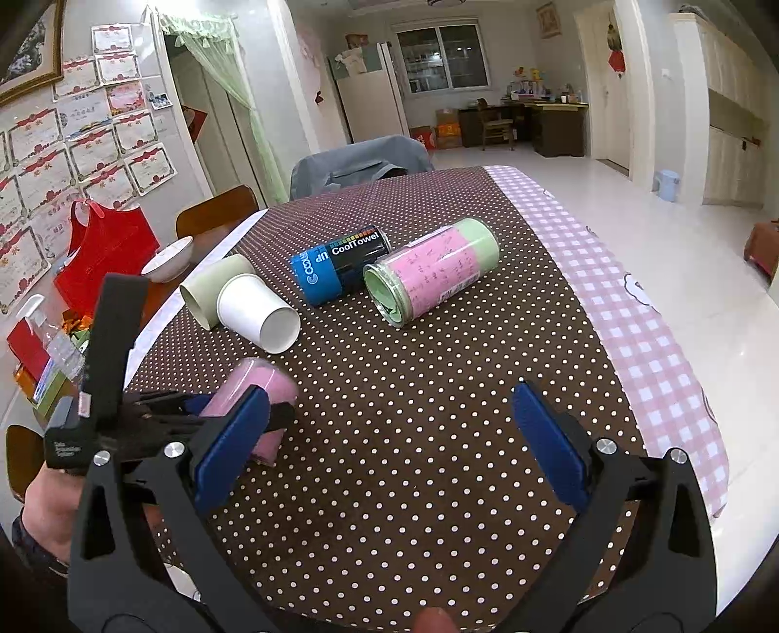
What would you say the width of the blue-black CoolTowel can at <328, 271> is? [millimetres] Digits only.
62
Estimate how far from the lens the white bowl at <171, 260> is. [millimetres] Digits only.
555
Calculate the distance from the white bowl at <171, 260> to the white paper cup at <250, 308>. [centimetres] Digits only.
46.5
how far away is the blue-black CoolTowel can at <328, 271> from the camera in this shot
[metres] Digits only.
0.320
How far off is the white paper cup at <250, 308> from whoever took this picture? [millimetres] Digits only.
282
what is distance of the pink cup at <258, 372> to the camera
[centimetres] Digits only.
18.1
